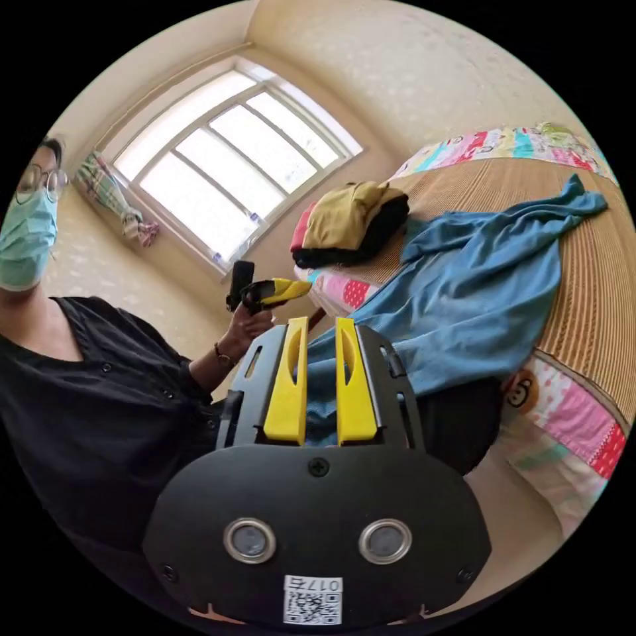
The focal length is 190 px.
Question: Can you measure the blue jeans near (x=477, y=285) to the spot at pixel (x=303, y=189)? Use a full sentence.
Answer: In the real scene, the blue jeans near (x=477, y=285) and the spot at pixel (x=303, y=189) are separated by 186 centimetres, point to point.

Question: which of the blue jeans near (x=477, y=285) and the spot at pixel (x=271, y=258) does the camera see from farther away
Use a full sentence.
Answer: Between the blue jeans near (x=477, y=285) and the spot at pixel (x=271, y=258), the greater distance from the camera belongs to the spot at pixel (x=271, y=258).

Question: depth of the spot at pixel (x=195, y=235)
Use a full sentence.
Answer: From the lens, the spot at pixel (x=195, y=235) is about 134 centimetres away.

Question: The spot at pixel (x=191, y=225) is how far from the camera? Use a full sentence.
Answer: From the lens, the spot at pixel (x=191, y=225) is about 132 centimetres away.

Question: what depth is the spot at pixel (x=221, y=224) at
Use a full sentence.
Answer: From the lens, the spot at pixel (x=221, y=224) is about 142 centimetres away.

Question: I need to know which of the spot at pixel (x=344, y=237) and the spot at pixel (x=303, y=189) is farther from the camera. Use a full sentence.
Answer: In this photo, of the spot at pixel (x=344, y=237) and the spot at pixel (x=303, y=189), the more distant one is the spot at pixel (x=303, y=189).

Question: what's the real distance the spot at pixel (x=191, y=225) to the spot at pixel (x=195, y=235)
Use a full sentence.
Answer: The actual distance between the spot at pixel (x=191, y=225) and the spot at pixel (x=195, y=235) is close to 12 centimetres.

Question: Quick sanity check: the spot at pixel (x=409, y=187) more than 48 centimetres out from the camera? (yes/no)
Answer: yes

